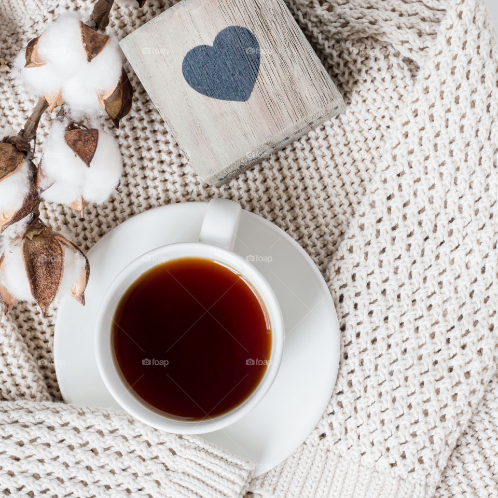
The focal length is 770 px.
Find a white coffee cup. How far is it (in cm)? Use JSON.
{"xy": [211, 250], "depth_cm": 37.8}
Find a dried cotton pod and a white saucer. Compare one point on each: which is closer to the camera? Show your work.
Dried cotton pod: pixel (77, 68), depth ≈ 37.2 cm
White saucer: pixel (292, 298), depth ≈ 41.3 cm
Depths: 37.2 < 41.3
Closer to the camera: dried cotton pod
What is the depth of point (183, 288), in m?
0.402
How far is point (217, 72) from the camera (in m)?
0.399
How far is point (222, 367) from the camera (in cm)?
40.1
